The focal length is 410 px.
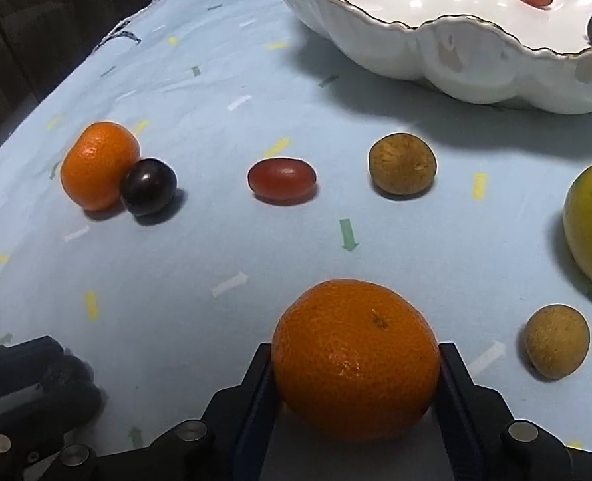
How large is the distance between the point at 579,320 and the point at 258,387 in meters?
0.095

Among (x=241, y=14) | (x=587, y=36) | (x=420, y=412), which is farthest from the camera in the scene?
(x=241, y=14)

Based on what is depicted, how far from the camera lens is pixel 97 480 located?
6.7 cm

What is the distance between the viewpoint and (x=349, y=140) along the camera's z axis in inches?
7.50

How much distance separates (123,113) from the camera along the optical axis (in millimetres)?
246

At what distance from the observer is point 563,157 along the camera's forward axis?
0.526 feet

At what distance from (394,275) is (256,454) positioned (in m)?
0.082

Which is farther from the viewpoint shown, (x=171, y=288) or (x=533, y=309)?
(x=171, y=288)

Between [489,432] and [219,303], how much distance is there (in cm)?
10.6

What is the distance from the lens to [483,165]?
166mm

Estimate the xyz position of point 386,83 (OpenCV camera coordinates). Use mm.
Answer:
(49, -88, 214)

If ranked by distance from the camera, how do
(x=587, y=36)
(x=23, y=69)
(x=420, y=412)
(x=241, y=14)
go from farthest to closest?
1. (x=23, y=69)
2. (x=241, y=14)
3. (x=587, y=36)
4. (x=420, y=412)

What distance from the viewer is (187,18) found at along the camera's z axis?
323 mm

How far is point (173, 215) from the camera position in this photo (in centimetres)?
18.3

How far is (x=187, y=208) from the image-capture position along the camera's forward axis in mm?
183

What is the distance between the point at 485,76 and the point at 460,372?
0.113 metres

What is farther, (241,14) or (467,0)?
(241,14)

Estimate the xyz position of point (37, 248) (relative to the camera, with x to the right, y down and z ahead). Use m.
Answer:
(-0.140, 0.004, 0.190)

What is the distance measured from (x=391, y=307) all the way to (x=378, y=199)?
72 millimetres

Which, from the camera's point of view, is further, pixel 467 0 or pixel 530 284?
pixel 467 0

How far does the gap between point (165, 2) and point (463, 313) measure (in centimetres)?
40.3

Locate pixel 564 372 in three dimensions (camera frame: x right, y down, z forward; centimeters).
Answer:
(8.0, 4.1, 10.1)

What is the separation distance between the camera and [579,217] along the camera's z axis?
0.111m
